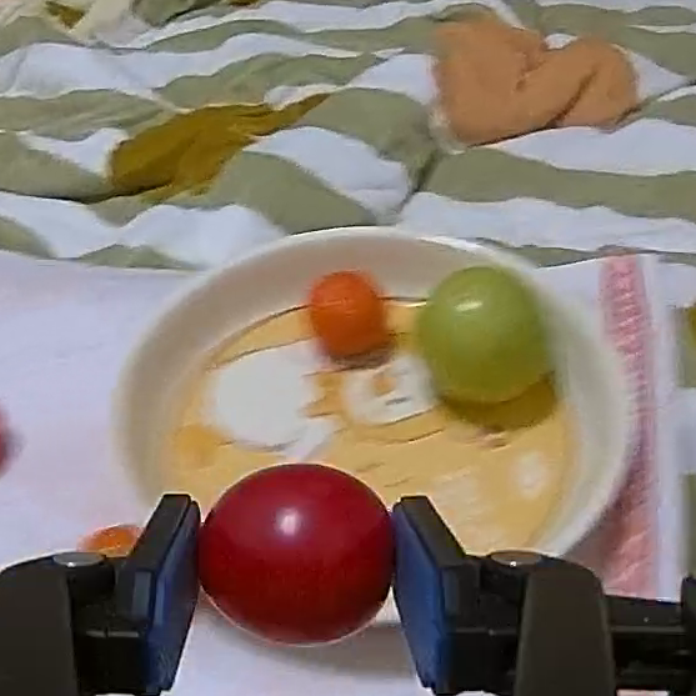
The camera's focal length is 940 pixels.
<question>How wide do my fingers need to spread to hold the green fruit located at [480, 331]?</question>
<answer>I'd estimate 4.9 centimeters.</answer>
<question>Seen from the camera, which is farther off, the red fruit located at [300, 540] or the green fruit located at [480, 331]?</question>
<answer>The farther one is the green fruit.</answer>
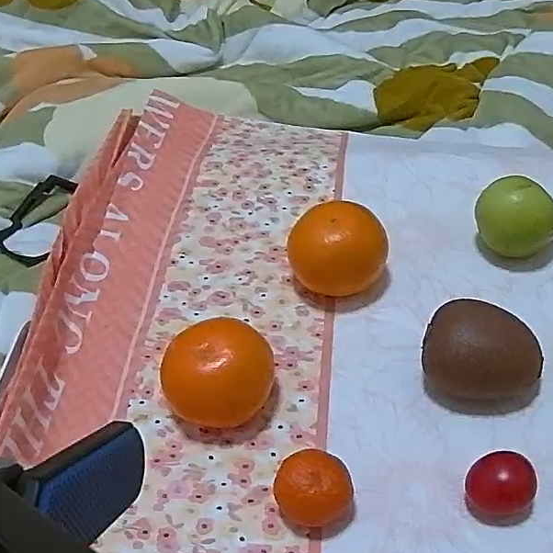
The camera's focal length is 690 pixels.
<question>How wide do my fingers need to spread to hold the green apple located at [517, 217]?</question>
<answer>I'd estimate 5.0 centimeters.</answer>
